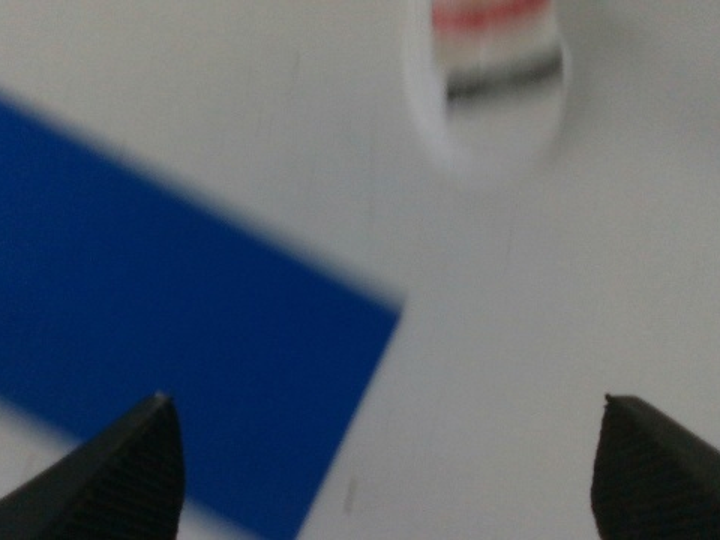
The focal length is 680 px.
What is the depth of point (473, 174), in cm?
25.7
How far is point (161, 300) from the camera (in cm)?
25.5
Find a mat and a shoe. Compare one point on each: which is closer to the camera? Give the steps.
Mat: at (113, 285), depth: about 25.5 cm
Shoe: at (489, 62), depth: about 21.9 cm
Comparison: 21.9 < 25.5
Answer: shoe
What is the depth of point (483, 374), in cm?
25.5
